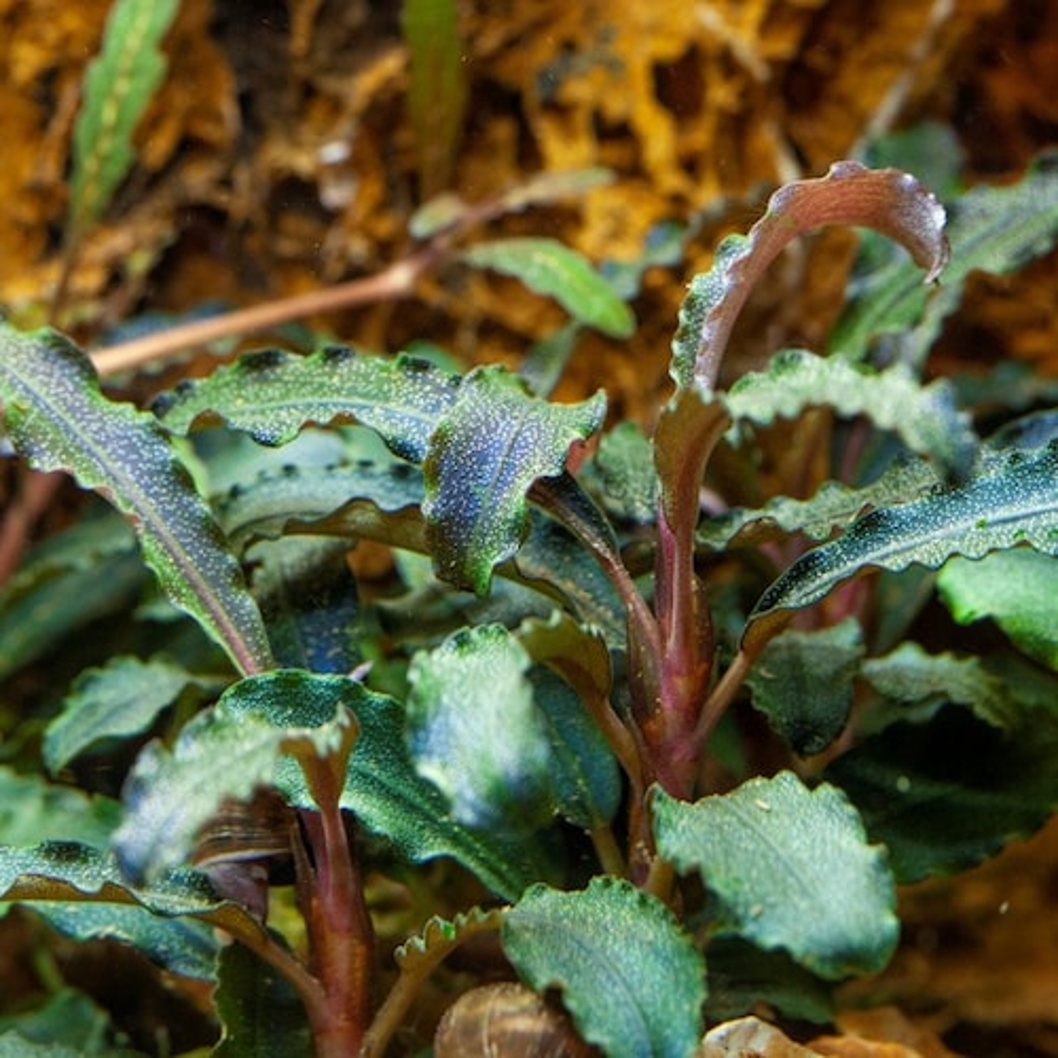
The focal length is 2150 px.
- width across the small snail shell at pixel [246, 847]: 1 centimetre
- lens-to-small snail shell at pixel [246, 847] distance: 20 centimetres
